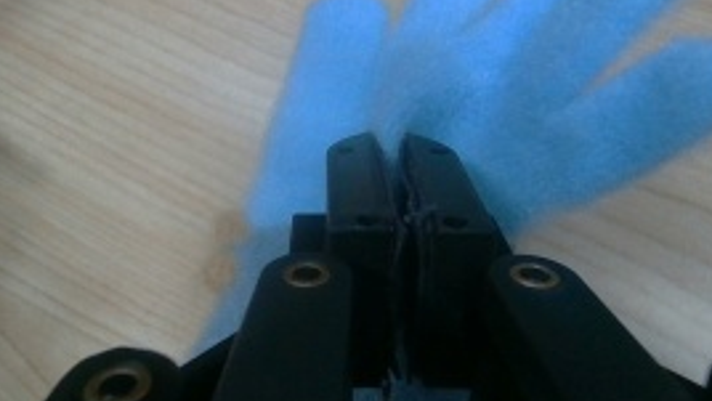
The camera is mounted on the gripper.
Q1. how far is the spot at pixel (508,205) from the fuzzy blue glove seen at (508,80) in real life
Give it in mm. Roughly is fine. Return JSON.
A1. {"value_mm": 42}

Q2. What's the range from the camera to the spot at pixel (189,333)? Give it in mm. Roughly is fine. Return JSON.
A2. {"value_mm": 167}

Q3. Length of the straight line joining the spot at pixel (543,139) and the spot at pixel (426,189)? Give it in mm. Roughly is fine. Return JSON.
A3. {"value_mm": 104}

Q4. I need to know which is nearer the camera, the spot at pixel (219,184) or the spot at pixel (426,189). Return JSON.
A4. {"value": "spot at pixel (426,189)"}

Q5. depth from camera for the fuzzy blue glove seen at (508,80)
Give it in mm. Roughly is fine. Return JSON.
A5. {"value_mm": 185}

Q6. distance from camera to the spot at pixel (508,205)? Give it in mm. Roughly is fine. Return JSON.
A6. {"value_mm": 174}

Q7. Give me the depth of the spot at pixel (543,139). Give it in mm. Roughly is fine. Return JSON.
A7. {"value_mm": 180}

